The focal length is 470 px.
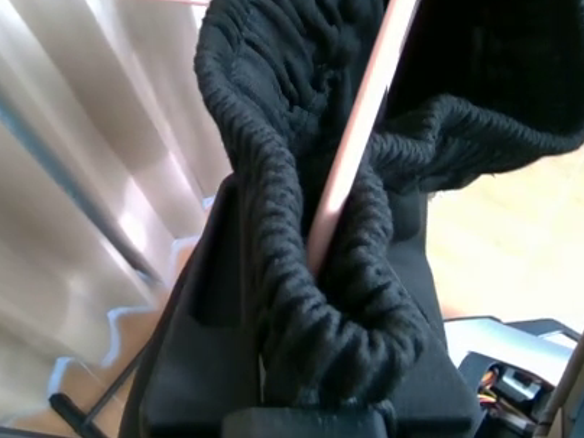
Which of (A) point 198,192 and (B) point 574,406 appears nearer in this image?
(B) point 574,406

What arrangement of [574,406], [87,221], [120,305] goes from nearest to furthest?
[574,406] < [87,221] < [120,305]

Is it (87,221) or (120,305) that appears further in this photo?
(120,305)

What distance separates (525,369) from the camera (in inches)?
39.81

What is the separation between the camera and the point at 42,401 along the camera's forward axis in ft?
3.972

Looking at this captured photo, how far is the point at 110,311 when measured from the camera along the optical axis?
1.313 m

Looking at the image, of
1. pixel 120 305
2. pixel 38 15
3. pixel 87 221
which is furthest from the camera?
pixel 120 305

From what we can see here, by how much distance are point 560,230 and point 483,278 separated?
0.918 feet

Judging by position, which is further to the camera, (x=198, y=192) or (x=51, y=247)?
(x=198, y=192)

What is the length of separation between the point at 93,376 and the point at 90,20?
987 millimetres

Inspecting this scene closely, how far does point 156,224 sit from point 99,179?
13.93 inches

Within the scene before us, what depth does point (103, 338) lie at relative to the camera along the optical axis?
1.262 meters

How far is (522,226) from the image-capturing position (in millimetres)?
1448

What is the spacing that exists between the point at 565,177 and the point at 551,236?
217 mm

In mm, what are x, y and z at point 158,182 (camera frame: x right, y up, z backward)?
(-325, 88, -1118)

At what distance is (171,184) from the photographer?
1.137 m

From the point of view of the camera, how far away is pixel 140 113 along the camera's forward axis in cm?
88.2

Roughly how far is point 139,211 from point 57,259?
0.221m

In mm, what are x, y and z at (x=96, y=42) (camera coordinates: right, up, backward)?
(-311, 281, -712)

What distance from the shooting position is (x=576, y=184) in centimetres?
150.4

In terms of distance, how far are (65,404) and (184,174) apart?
70.9cm

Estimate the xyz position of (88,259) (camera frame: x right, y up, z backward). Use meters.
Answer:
(-0.468, -0.094, -1.047)

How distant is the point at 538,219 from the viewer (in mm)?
1457
